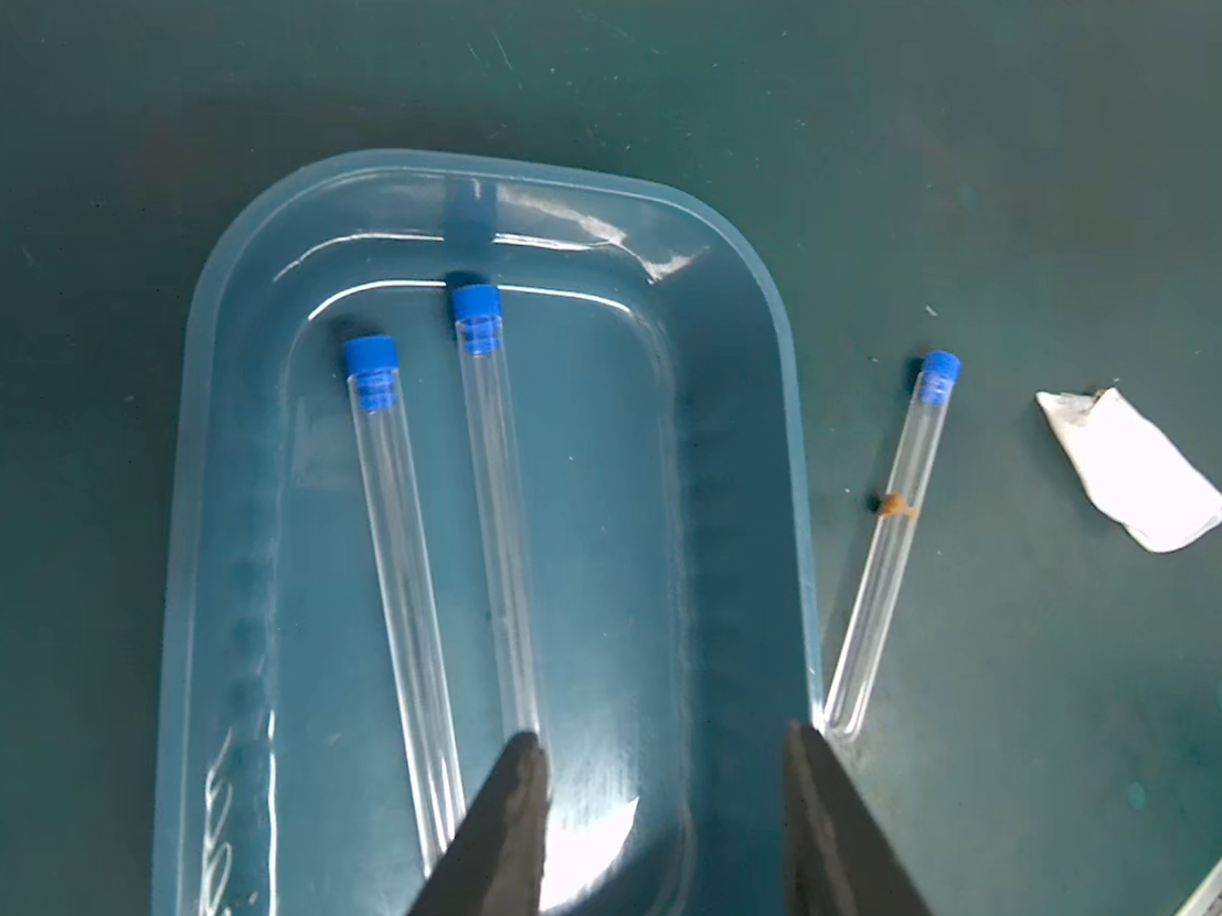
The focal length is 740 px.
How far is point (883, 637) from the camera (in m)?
0.303
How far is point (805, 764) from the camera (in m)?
0.088
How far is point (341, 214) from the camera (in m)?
0.204
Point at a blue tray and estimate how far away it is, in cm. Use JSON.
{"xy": [625, 469], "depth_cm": 26.9}
